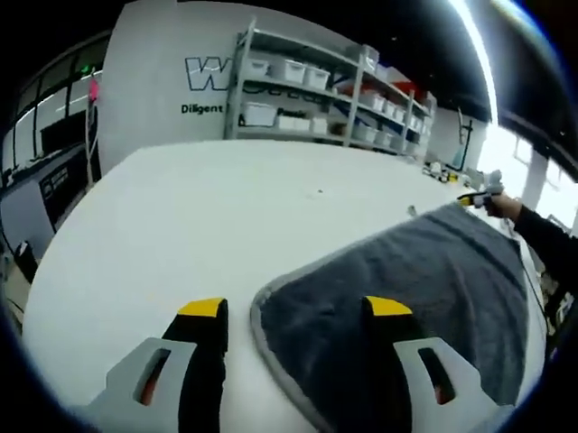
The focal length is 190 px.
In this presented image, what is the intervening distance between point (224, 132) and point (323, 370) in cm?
254.0

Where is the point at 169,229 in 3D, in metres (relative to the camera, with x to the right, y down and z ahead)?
(-0.143, 0.016, 0.190)

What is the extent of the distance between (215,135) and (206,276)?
7.968 ft

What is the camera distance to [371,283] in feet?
0.53

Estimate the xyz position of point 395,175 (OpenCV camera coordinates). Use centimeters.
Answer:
(39.1, -15.4, 64.5)

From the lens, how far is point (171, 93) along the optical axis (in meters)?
1.56

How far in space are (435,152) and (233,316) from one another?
20.158ft

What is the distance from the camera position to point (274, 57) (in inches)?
73.39

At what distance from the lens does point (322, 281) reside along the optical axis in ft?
0.52

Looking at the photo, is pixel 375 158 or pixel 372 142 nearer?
pixel 375 158

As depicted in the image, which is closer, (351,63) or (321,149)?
(321,149)

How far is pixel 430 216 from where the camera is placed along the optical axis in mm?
335

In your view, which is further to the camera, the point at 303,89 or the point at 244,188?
the point at 303,89

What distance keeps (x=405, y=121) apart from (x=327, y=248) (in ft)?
12.43

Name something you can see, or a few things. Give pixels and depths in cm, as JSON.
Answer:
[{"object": "white table", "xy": [181, 216], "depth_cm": 21.6}, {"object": "towel", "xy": [406, 289], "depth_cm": 15.6}]

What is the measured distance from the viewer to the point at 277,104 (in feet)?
7.58

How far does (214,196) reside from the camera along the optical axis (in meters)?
0.28

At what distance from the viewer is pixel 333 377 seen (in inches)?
3.36
